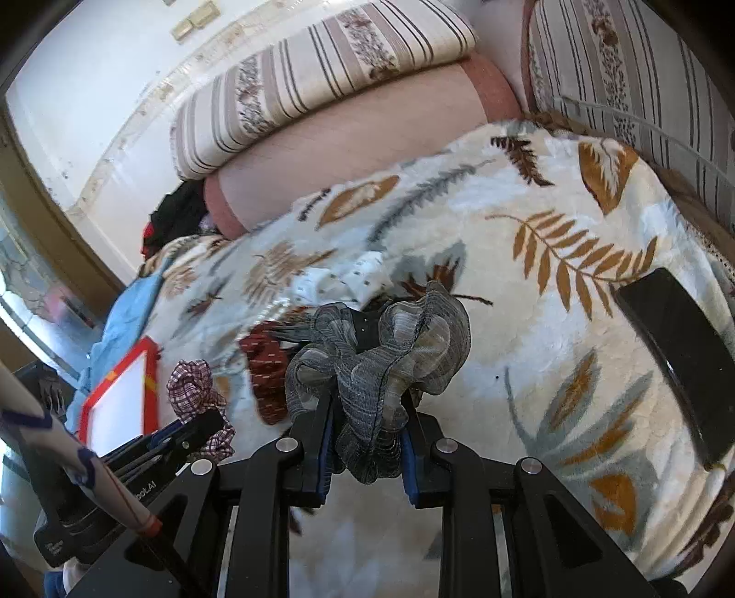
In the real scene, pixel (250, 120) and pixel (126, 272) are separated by 46 in, point to point.
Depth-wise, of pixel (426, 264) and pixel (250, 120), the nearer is pixel (426, 264).
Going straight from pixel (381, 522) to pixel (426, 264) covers 9 in.
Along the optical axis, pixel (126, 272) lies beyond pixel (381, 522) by 36 in.
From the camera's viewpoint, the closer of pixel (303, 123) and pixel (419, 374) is pixel (419, 374).
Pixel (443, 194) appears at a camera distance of 13 in.
